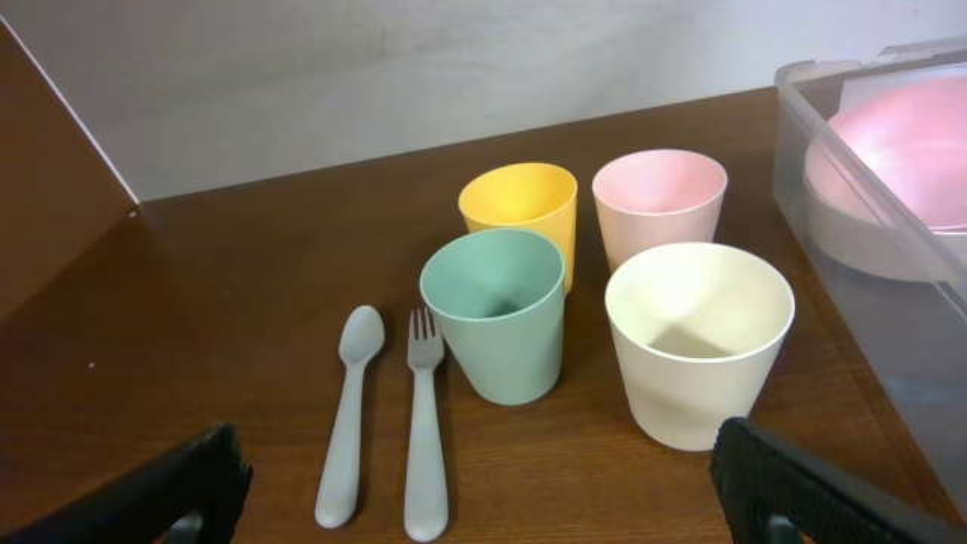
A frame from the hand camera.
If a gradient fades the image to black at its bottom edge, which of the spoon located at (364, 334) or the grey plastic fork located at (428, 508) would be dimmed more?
the grey plastic fork
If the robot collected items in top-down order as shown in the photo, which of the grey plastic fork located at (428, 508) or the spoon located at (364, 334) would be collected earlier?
the spoon
